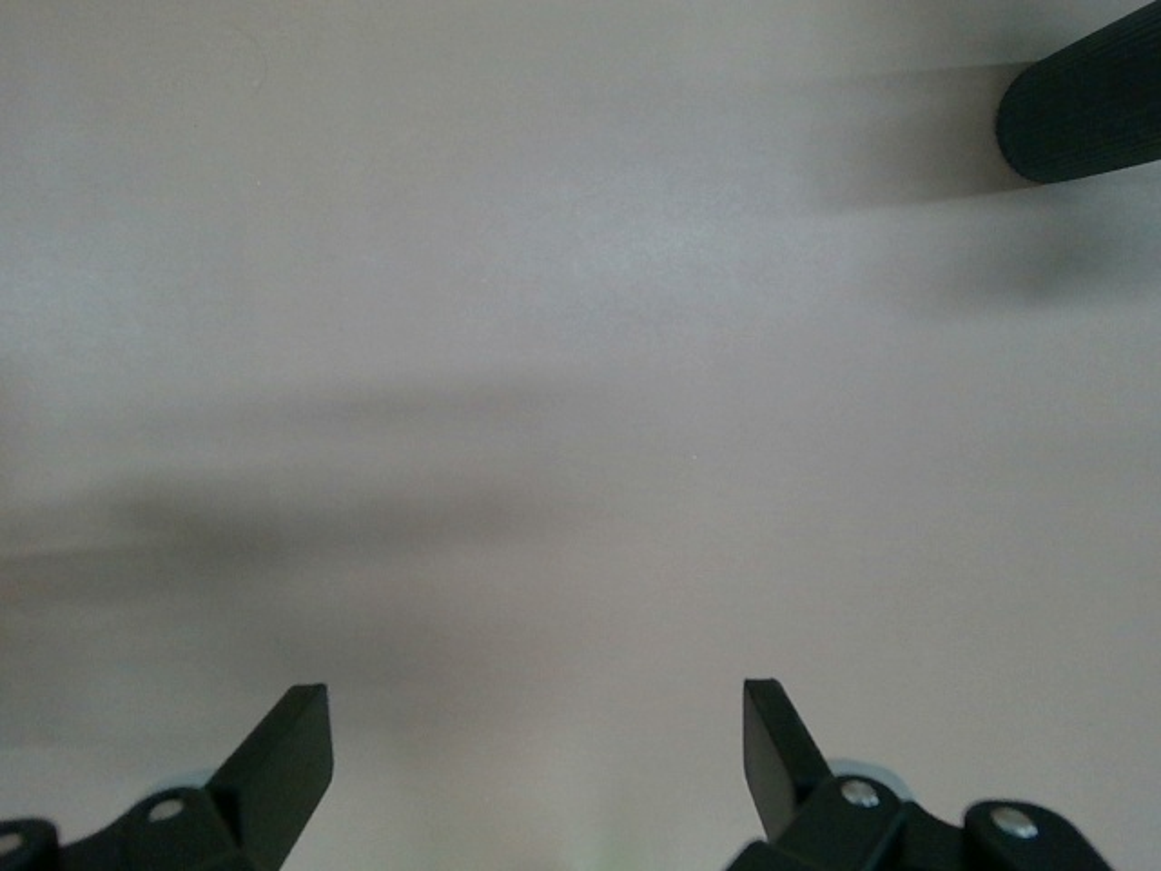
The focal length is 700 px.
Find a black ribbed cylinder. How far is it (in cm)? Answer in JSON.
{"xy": [1078, 117], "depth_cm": 48.0}
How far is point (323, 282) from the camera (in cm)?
57.1
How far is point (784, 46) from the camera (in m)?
0.548
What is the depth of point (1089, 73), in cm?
46.6
